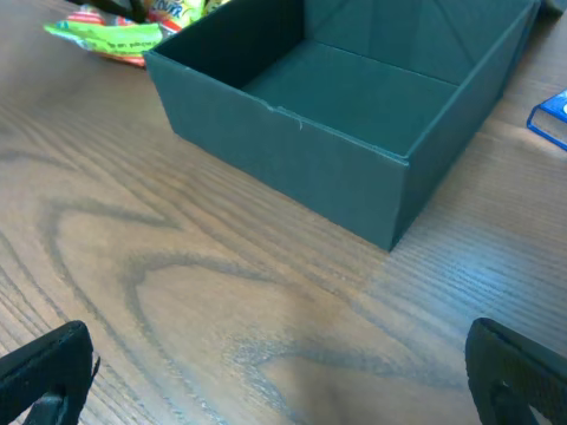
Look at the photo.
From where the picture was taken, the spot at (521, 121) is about 29.7 centimeters away.
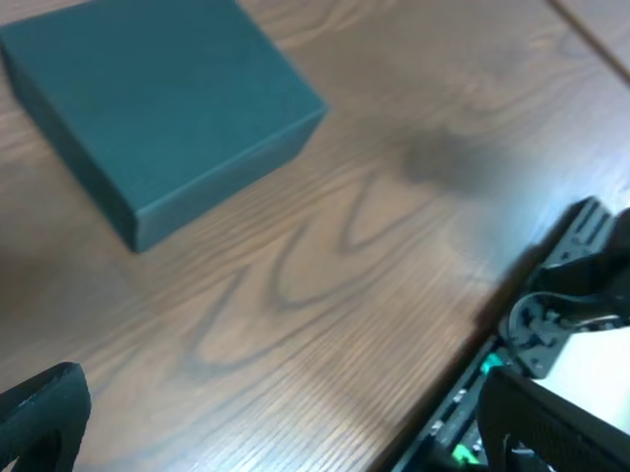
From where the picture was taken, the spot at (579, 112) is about 71.8 centimeters away.
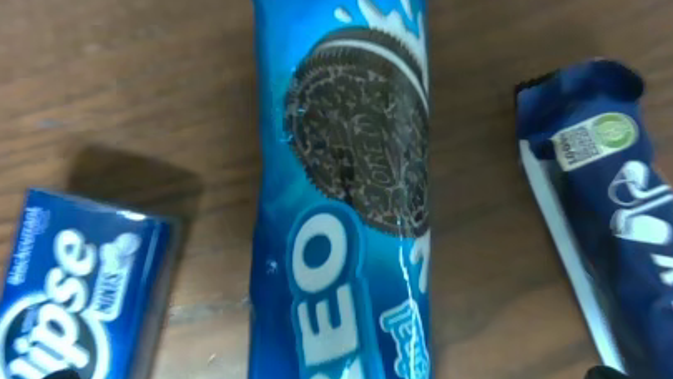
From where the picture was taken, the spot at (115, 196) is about 16.1 centimeters away.
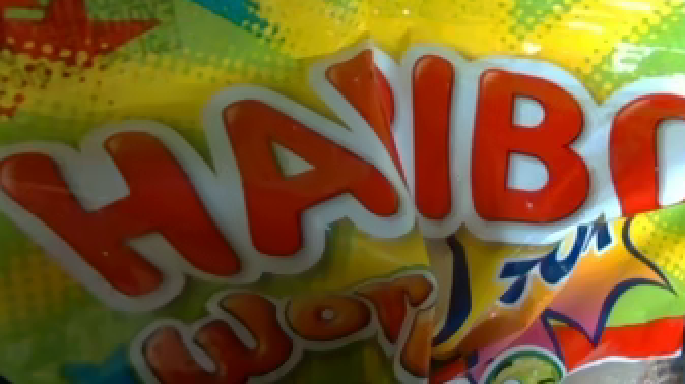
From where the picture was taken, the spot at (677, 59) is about 9.0 centimeters away.
